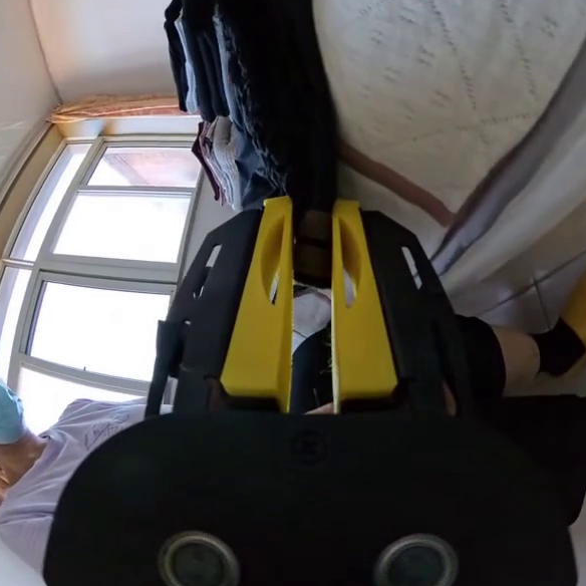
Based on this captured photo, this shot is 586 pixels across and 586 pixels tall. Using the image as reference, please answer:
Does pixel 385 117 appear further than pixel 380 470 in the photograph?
Yes

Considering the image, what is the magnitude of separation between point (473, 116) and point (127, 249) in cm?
218.8

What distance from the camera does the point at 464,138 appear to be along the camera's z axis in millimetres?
85

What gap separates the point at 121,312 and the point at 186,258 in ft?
2.014

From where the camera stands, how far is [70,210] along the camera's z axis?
1.868 m

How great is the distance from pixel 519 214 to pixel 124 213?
2.408 m

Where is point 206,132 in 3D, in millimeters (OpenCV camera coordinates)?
(-301, -516, 807)

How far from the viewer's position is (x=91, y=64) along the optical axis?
5.240 feet

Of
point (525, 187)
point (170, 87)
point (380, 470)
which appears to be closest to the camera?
point (380, 470)

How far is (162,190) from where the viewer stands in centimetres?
200.2

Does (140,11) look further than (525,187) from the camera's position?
Yes

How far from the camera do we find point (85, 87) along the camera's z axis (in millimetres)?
1794

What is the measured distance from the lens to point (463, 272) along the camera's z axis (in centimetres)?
15.5

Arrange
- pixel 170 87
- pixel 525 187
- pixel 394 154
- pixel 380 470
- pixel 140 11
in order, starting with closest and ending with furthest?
pixel 380 470 < pixel 525 187 < pixel 394 154 < pixel 140 11 < pixel 170 87

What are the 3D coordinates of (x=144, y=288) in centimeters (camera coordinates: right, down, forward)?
(-97.9, 0.0, 173.5)

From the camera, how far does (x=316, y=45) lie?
104 mm

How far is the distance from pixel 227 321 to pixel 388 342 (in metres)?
0.044

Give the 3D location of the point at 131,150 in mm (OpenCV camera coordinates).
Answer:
(-1557, -1262, 2177)

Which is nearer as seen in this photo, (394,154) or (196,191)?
(394,154)

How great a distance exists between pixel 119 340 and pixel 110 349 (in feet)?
0.298

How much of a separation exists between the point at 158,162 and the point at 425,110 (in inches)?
112.39

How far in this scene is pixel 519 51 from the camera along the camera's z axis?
46 mm

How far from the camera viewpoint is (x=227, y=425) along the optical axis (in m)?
0.055
